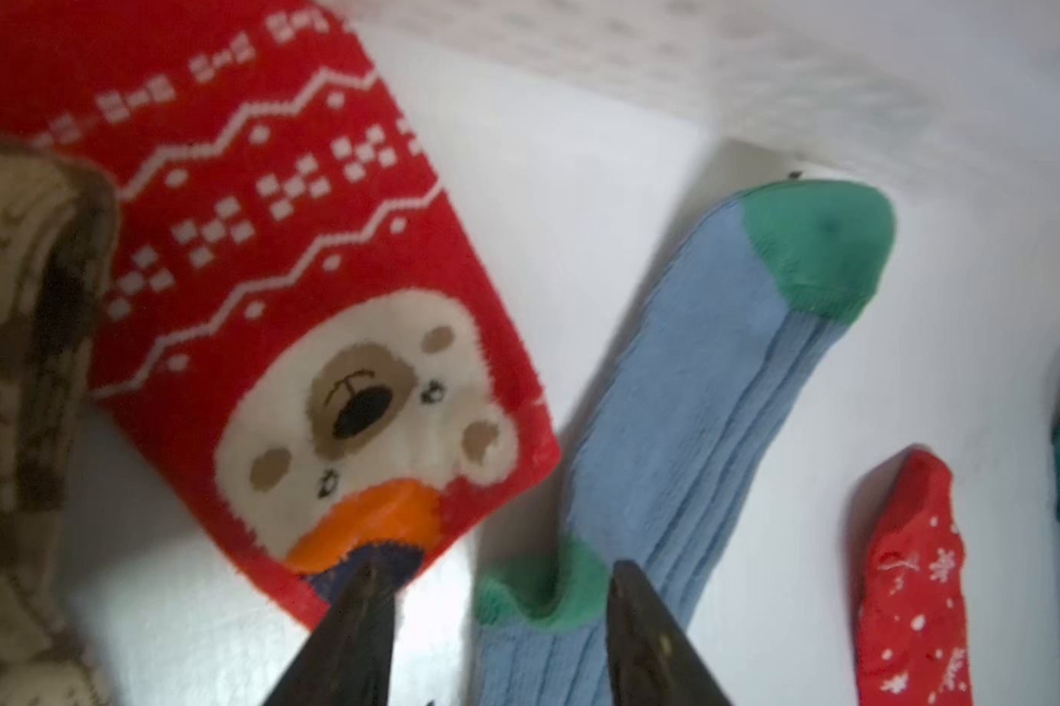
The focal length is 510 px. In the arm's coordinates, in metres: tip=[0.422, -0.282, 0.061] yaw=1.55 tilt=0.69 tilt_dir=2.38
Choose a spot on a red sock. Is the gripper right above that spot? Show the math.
Red sock: pixel (78, 3)
Going straight down, the gripper lands at: (446, 532)
Gap right in the picture ≈ -0.069 m
Gap up in the picture ≈ 0.101 m
Picture right, in the arm's axes = (cos(yaw), sin(yaw)) = (cos(1.55), sin(1.55)) = (0.021, 1.000)
Picture up, in the arm's axes = (-sin(yaw), cos(yaw)) = (-1.000, 0.021)
Move = gap right × picture right + gap up × picture up = -0.069 × (0.021, 1.000) + 0.101 × (-1.000, 0.021) = (-0.102, -0.067) m
Goal = tip + move = (0.422, -0.282) + (-0.102, -0.067) = (0.320, -0.349) m
Length of the move = √((-0.102)² + (-0.067)²) = 0.122 m
Lined up (within 0.02 m)? 0.122 ≥ 0.02, so no
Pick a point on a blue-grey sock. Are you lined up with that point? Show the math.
Blue-grey sock: pixel (768, 282)
Going straight down, the gripper lands at: (446, 532)
Gap right in the picture ≈ 0.119 m
Gap up in the picture ≈ 0.055 m
Picture right, in the arm's axes = (cos(yaw), sin(yaw)) = (cos(1.55), sin(1.55)) = (0.021, 1.000)
Picture up, in the arm's axes = (-sin(yaw), cos(yaw)) = (-1.000, 0.021)
Move = gap right × picture right + gap up × picture up = 0.119 × (0.021, 1.000) + 0.055 × (-1.000, 0.021) = (-0.053, 0.120) m
Goal = tip + move = (0.422, -0.282) + (-0.053, 0.120) = (0.369, -0.162) m
Length of the move = √((-0.053)² + 0.120²) = 0.131 m
Lined up (within 0.02 m)? 0.131 ≥ 0.02, so no
